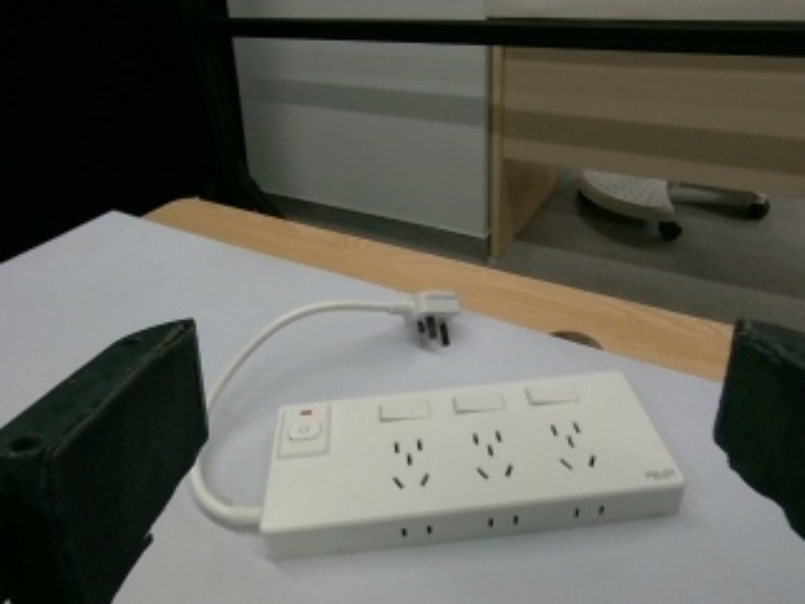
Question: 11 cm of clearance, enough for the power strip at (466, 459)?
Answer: yep

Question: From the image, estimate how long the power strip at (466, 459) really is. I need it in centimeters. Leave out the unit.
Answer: 21.0

